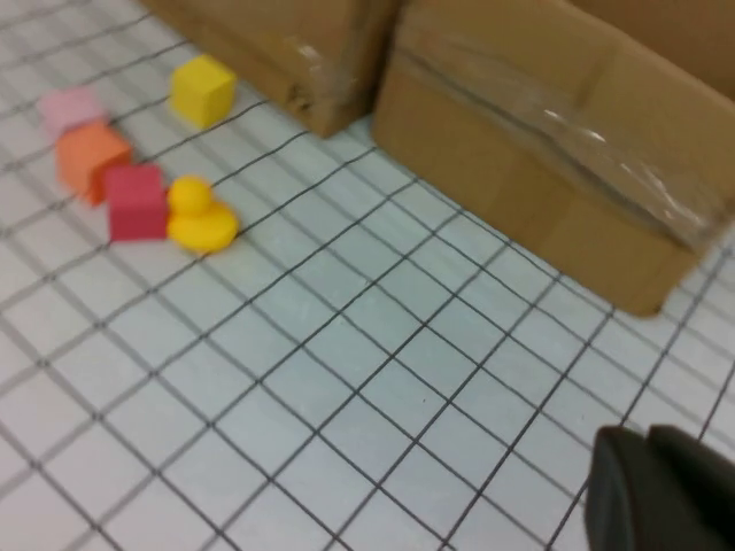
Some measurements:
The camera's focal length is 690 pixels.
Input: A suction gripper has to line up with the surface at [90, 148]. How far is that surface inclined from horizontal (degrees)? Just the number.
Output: 5
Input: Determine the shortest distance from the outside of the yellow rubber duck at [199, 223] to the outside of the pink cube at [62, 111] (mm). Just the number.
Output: 75
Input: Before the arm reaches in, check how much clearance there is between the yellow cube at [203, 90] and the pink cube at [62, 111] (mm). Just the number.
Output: 64
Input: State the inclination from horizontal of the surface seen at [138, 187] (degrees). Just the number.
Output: 2
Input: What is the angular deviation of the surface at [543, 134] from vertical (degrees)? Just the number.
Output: 10
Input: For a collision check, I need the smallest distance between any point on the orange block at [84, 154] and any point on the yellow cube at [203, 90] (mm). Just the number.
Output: 79
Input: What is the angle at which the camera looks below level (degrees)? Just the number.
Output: 48
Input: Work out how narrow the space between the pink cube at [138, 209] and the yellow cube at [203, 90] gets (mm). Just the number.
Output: 90
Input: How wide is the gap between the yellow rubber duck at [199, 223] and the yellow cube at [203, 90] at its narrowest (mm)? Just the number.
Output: 97
